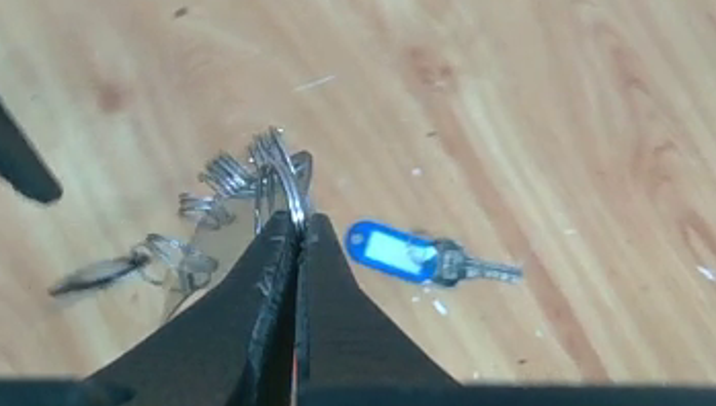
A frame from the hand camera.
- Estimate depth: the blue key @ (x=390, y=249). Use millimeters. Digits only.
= 453
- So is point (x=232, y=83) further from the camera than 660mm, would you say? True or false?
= False
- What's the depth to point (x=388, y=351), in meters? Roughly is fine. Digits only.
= 0.09
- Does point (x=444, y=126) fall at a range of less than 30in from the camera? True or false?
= True
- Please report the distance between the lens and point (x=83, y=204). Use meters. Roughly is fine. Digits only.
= 0.43
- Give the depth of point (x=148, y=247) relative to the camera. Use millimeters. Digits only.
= 432
